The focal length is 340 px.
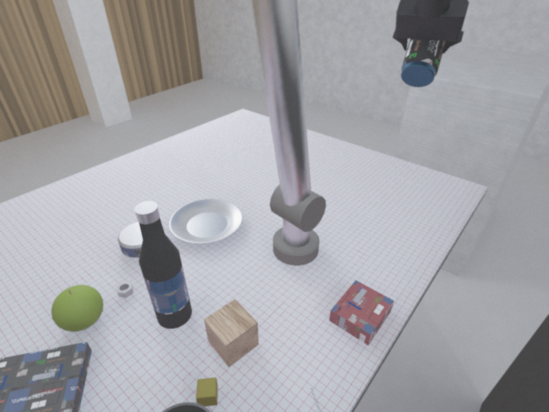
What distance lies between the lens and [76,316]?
53.7 centimetres

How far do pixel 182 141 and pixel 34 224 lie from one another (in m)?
0.51

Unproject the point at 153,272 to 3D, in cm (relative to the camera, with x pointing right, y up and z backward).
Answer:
(-17.6, -9.7, -49.8)

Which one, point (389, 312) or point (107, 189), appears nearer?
point (389, 312)

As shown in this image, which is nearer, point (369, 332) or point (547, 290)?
point (369, 332)

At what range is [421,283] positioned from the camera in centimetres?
65.9

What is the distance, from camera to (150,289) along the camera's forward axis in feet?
1.72

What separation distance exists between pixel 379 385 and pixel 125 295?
1157 mm

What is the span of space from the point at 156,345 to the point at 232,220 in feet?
1.07

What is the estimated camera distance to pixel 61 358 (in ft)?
1.67

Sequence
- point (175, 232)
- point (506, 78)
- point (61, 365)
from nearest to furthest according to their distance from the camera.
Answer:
1. point (61, 365)
2. point (175, 232)
3. point (506, 78)

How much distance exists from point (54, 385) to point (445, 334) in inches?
61.60

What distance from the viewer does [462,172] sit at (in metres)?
1.58

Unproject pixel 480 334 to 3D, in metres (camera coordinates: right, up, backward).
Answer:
(0.935, -0.582, -1.561)

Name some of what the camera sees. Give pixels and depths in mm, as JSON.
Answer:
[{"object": "jar", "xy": [421, 62], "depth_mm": 728}, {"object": "box", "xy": [361, 312], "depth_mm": 569}, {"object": "plate", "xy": [206, 220], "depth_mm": 809}, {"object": "bottle", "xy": [162, 269], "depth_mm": 498}]

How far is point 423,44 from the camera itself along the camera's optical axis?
73.9 centimetres

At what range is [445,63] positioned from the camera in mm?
1673

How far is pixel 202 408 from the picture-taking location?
15.39 inches
